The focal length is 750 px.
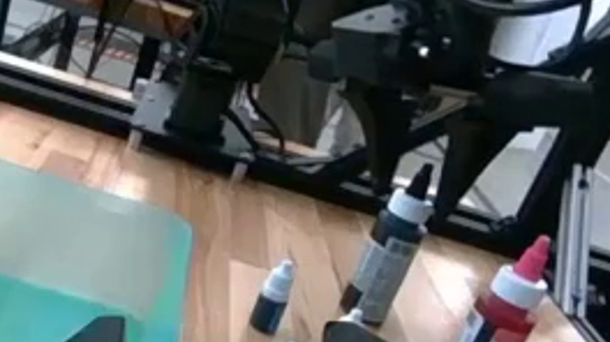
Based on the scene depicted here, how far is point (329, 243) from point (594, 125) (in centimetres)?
29.9

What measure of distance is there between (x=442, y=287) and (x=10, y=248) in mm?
394

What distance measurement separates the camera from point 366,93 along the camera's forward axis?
20.53 inches

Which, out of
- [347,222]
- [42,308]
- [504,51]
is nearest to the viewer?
[42,308]

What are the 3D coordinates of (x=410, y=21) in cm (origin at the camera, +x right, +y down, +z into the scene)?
(5.8, -8.6, 46.2)

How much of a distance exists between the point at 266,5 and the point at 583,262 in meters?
0.393

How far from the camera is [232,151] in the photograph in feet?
2.489

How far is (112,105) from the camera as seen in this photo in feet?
2.559

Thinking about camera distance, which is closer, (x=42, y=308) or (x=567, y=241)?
(x=42, y=308)

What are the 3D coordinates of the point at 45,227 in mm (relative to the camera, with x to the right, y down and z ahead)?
(-154, 33, 425)

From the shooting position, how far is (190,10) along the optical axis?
726mm

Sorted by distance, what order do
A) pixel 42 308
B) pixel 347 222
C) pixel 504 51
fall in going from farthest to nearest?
pixel 347 222 → pixel 504 51 → pixel 42 308

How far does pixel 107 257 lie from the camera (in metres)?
0.426

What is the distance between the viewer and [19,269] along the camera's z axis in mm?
430

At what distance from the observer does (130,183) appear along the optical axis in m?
0.646

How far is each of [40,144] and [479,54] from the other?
1.283ft

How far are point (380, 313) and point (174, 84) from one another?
338 mm

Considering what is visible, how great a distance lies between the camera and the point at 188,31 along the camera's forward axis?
0.721 m

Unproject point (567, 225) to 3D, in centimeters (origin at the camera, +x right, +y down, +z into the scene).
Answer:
(25.3, 5.6, 79.2)

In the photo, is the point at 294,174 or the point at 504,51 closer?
the point at 504,51

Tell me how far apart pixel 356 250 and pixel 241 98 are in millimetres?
203

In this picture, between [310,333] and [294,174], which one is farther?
[294,174]

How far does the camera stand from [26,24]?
5.232 ft
